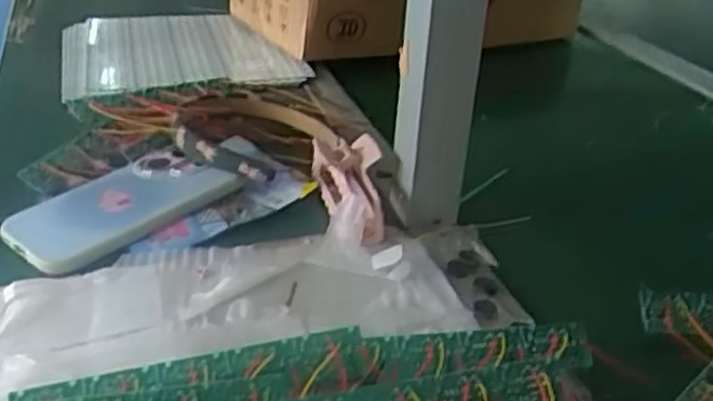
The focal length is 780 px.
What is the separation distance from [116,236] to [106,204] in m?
0.037

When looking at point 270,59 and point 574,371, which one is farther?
point 270,59

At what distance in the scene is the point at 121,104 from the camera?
0.645m

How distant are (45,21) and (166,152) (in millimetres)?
502

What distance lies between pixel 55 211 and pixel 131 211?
0.058 meters

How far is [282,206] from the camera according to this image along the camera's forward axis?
573 mm

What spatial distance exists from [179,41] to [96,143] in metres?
0.339

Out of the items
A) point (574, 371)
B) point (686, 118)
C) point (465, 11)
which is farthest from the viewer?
point (686, 118)

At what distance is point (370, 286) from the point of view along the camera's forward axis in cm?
48.6

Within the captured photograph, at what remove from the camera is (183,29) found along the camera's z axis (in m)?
0.940

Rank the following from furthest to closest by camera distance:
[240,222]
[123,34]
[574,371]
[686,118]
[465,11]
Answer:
[123,34] → [686,118] → [240,222] → [465,11] → [574,371]

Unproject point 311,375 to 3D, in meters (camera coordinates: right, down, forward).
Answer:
(-0.023, 0.089, 0.396)

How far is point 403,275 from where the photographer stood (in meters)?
0.493

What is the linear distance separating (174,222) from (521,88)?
0.540m

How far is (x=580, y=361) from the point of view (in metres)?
0.422

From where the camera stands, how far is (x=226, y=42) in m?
0.935

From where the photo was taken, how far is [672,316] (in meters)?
0.471

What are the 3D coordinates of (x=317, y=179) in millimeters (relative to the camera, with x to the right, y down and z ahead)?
(-30, -16, 596)

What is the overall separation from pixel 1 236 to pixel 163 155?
0.425 feet

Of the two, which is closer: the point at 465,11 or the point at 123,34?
the point at 465,11

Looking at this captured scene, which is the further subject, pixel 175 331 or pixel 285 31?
pixel 285 31

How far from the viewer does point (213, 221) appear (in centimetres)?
54.3

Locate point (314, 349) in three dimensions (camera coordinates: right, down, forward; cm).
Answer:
(-2.1, 7.6, 40.1)
